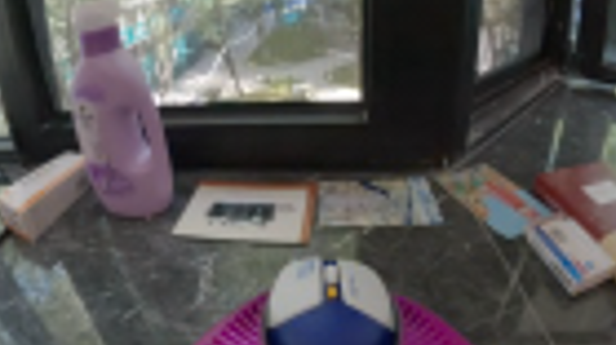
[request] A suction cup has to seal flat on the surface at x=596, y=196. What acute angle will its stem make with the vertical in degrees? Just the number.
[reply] 1
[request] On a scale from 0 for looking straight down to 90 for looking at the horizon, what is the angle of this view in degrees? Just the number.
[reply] 59
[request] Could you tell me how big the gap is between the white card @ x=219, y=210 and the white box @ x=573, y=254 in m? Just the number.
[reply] 0.251
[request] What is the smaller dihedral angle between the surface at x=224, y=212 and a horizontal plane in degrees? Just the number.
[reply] 1
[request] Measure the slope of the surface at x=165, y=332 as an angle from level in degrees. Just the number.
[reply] 0
